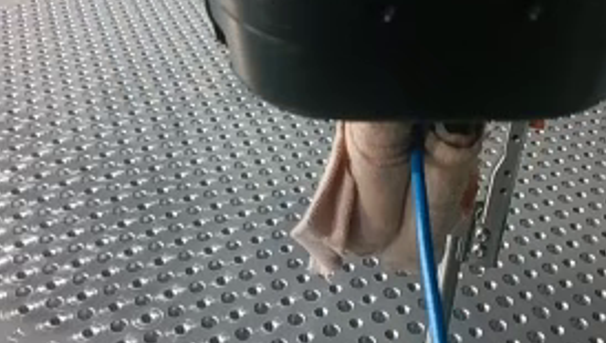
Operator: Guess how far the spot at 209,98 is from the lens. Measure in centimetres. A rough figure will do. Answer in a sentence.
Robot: The depth of the spot at 209,98 is 57 cm.
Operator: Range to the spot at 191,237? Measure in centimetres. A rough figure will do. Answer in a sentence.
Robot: In this image, the depth of the spot at 191,237 is roughly 41 cm.
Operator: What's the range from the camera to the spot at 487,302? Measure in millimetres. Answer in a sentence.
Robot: In camera coordinates, the spot at 487,302 has a depth of 364 mm.
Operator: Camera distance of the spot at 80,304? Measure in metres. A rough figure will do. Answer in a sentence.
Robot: The spot at 80,304 sits 0.36 m from the camera.
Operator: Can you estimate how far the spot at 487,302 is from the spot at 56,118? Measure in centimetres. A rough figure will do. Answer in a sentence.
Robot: The spot at 56,118 and the spot at 487,302 are 35 cm apart.
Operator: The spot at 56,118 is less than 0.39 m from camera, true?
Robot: no
